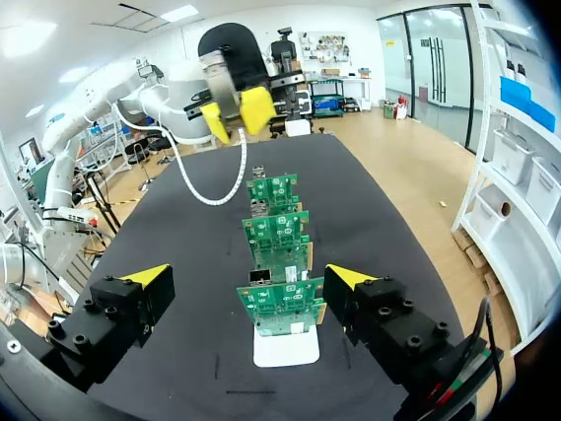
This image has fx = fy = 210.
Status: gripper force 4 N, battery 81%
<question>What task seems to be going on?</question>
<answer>A robot seems to be handling green circuit boards lined up on a table.</answer>
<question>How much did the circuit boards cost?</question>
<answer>Can't tell from the photo.</answer>
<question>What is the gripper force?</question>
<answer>4 N</answer>
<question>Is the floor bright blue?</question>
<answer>No, the floor is a light brown colour.</answer>
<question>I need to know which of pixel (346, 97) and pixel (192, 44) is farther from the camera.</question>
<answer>pixel (346, 97)</answer>
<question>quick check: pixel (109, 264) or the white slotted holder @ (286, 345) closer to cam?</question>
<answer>white slotted holder @ (286, 345)</answer>
